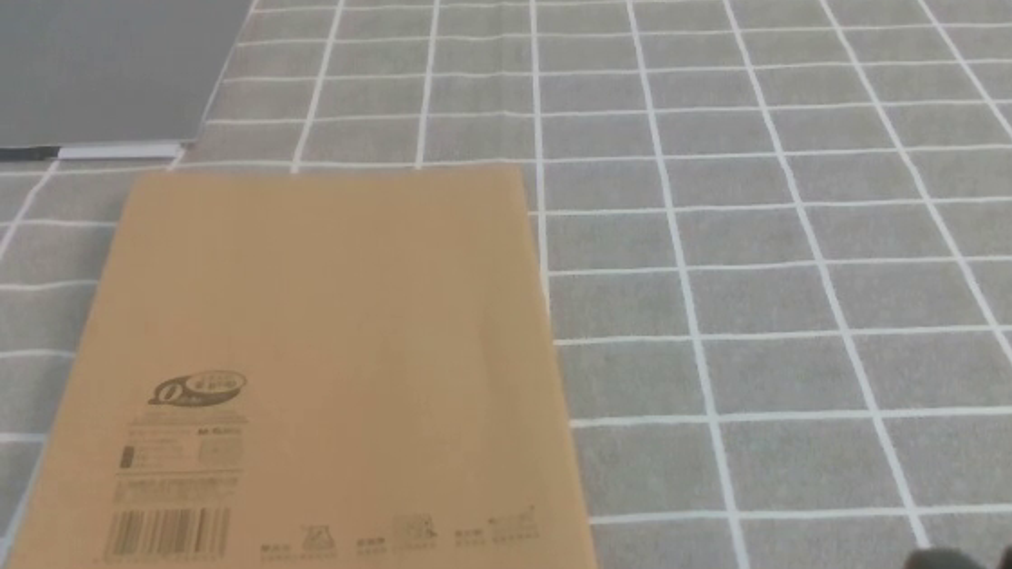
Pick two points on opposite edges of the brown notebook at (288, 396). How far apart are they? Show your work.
True size ≈ 15.3 cm
Endpoints: (54, 423), (557, 366)
Size in pixels = √((557 - 54)² + (423 - 366)²) = 506 px
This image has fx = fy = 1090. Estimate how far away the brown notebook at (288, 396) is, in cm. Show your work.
Distance = focal length × true size / size in pixels = 1090 × 15.3 / 506 = 33.0 cm
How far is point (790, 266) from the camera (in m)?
0.40
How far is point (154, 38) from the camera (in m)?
0.53
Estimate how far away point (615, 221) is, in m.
0.42
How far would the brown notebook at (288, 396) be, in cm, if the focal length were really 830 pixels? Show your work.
Distance = focal length × true size / size in pixels = 830 × 15.3 / 506 = 25.1 cm
